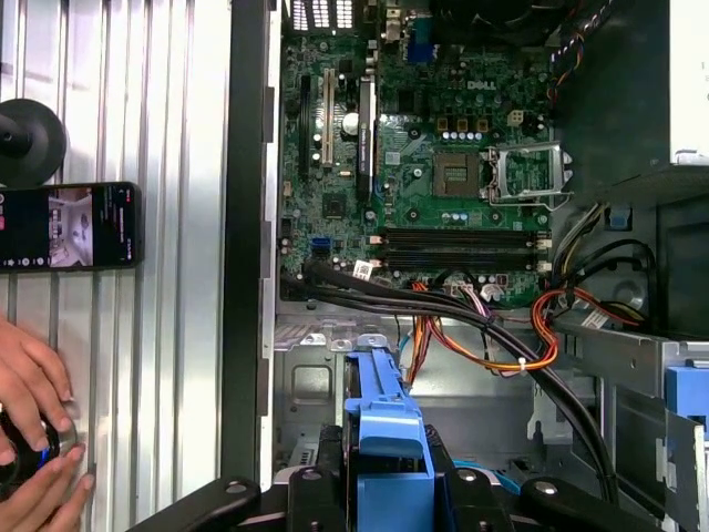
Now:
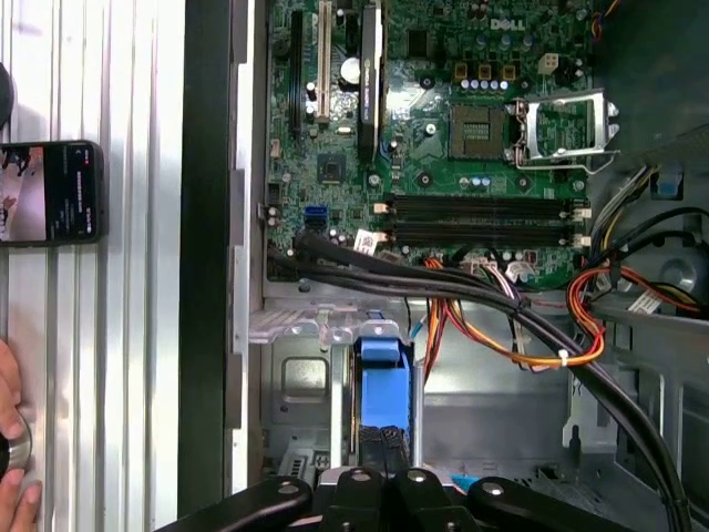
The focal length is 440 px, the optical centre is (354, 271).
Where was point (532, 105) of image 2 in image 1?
[502, 153]
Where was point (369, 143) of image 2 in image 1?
[365, 190]
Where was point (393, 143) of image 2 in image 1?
[386, 184]
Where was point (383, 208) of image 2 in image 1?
[378, 240]
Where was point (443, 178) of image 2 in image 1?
[428, 214]
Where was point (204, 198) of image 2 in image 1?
[242, 243]
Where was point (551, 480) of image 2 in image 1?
[521, 471]
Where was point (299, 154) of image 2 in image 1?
[307, 193]
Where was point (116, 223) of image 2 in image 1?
[151, 250]
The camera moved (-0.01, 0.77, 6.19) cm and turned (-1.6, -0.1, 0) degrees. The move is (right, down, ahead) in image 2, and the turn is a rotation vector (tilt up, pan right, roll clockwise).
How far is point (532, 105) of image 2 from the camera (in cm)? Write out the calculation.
In image 1: (502, 153)
Lens distortion: small
Corrected for the turn = (502, 153) rotated by (1.6, 0.1, 0) degrees = (504, 140)
Parallax in y = 140 - 105 = 35 px
Pixels from centre = 140 - 271 = -131 px
Depth = (focal length * move down - pixels from centre * move ahead) / parallax = (440 * 0.77 - (-131) * 6.19) / 35 = (338.8 - (-810.89)) / 35 = 1149.69 / 35 = 32.8 cm
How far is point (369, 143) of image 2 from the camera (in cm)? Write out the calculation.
In image 1: (365, 190)
Lens distortion: small
Corrected for the turn = (365, 190) rotated by (1.6, 0.1, 0) degrees = (366, 177)
Parallax in y = 177 - 143 = 34 px
Pixels from centre = 177 - 271 = -94 px
Depth = (focal length * move down - pixels from centre * move ahead) / parallax = (440 * 0.77 - (-94) * 6.19) / 34 = (338.8 - (-581.86)) / 34 = 920.66 / 34 = 27.1 cm
